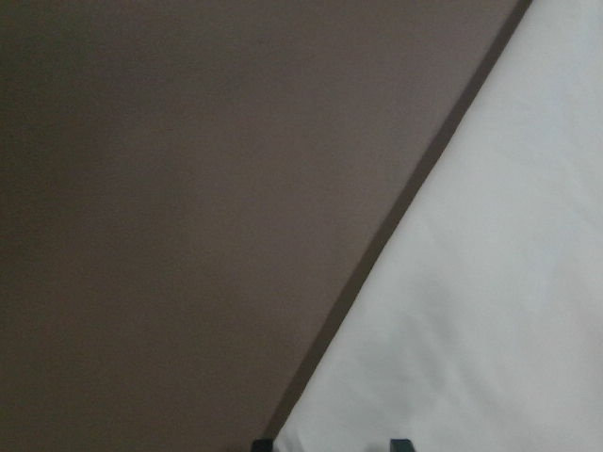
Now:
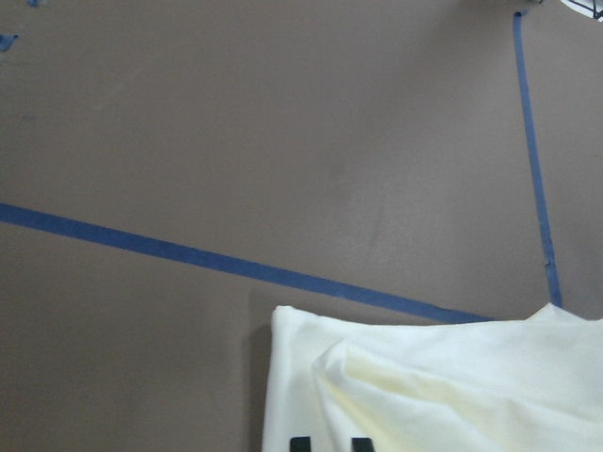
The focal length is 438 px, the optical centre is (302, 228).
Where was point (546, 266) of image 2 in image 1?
out of view
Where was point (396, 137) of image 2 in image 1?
out of view
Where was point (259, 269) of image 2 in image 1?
out of view
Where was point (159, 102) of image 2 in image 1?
out of view
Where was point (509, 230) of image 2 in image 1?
out of view
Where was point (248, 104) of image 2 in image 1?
out of view
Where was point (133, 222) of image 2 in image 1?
out of view
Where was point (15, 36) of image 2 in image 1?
out of view
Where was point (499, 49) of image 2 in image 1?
out of view
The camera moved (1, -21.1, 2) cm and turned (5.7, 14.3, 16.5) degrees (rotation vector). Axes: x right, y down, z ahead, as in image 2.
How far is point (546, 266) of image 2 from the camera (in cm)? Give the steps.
In image 1: out of view, so can't triangulate
Estimated depth: about 32.9 cm
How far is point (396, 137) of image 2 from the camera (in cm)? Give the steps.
In image 1: out of view, so can't triangulate
Estimated depth: about 33.4 cm
